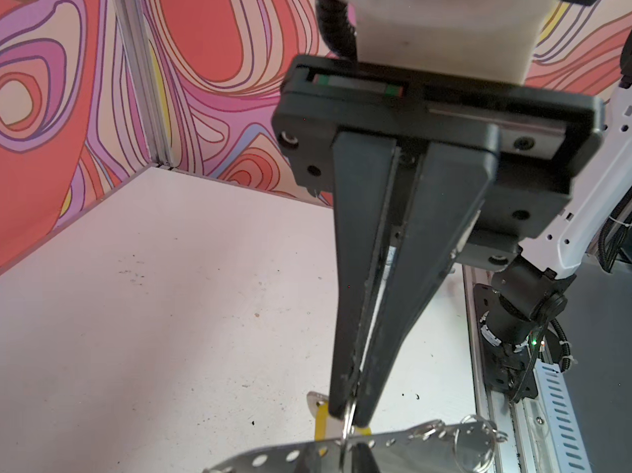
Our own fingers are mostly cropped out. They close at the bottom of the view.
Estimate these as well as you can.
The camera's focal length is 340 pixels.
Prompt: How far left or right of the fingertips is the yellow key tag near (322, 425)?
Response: 4 mm left

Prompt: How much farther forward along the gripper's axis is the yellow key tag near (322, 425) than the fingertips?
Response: 15 mm

